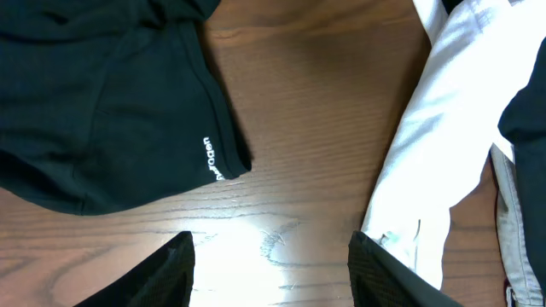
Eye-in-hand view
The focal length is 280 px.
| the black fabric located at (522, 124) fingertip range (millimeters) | 271 |
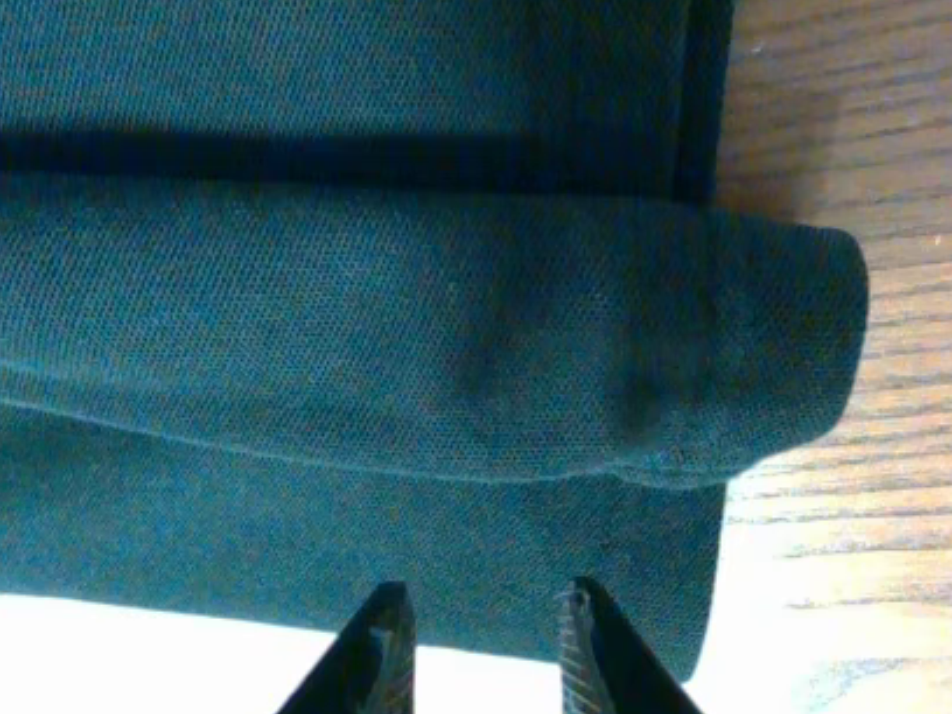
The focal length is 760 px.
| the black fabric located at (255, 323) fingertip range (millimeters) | 52 |
